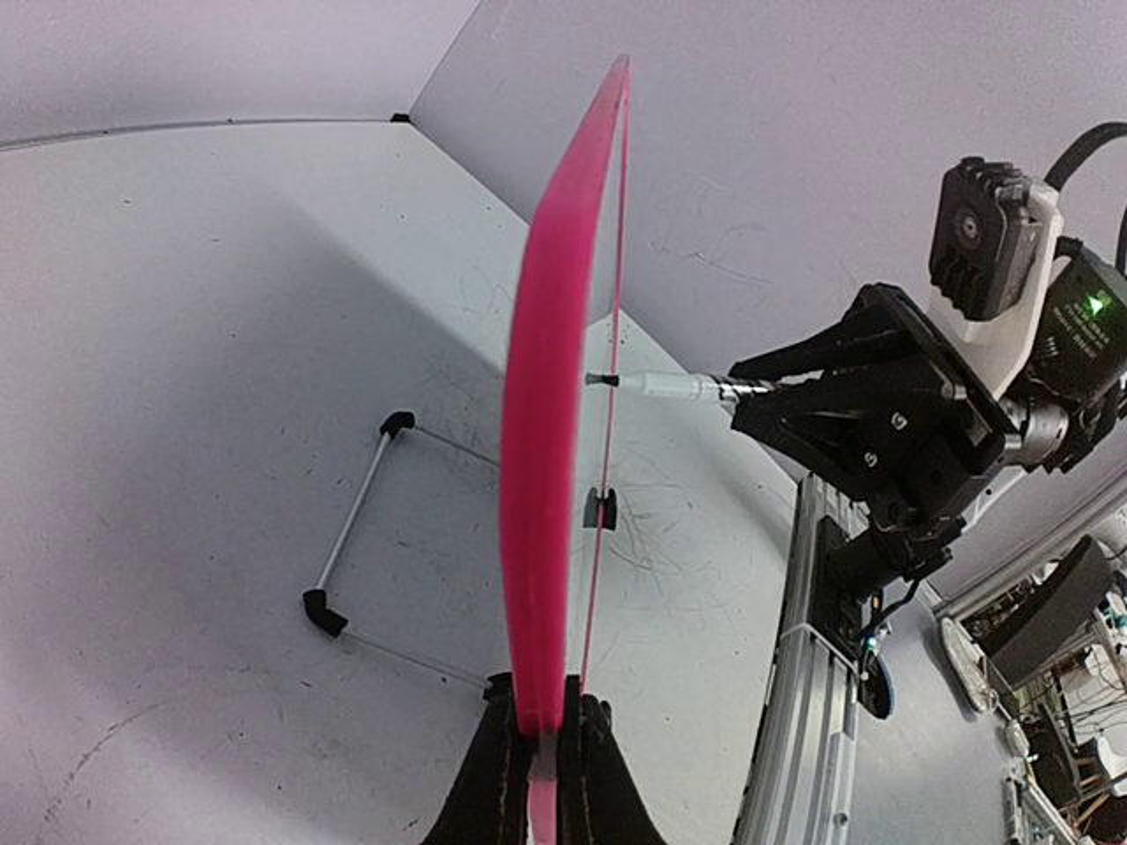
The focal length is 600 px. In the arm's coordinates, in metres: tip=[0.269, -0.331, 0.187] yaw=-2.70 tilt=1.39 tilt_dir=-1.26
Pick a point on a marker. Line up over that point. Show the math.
Marker: at (659, 384)
Going straight down, the gripper lands at: (294, 835)
Offset right in the image ≈ 0.039 m
Offset up in the image ≈ 0.119 m
Image right, in the arm's axes = (cos(yaw), sin(yaw)) = (cos(-2.70), sin(-2.70)) = (-0.904, -0.427)
Image up, in the arm's axes = (-sin(yaw), cos(yaw)) = (0.427, -0.904)
Move = offset right × image right + offset up × image up = 0.039 × (-0.904, -0.427) + 0.119 × (0.427, -0.904) = (0.016, -0.124) m
Goal = tip + move = (0.269, -0.331) + (0.016, -0.124) = (0.285, -0.455) m
Distance to move = √(0.016² + (-0.124)²) = 0.125 m
Already lined up (within 0.02 m)? 0.125 ≥ 0.02, so no
